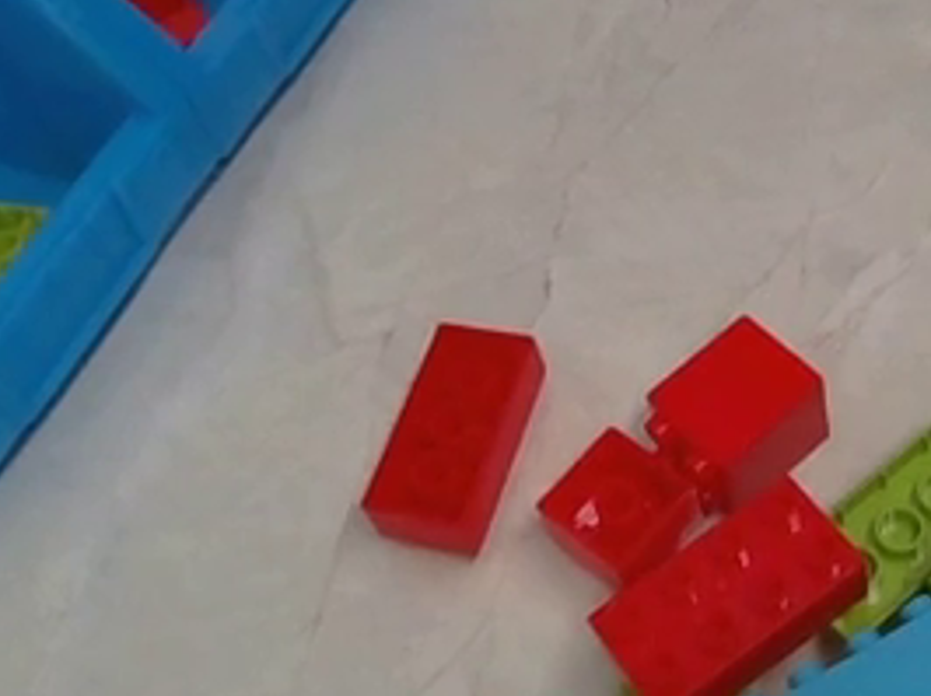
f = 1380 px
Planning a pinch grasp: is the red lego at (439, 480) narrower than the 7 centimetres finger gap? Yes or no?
yes
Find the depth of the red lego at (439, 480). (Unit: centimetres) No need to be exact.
39
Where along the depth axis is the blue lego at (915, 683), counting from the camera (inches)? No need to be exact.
12
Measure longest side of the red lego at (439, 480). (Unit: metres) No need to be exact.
0.07
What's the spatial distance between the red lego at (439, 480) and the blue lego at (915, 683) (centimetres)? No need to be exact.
14
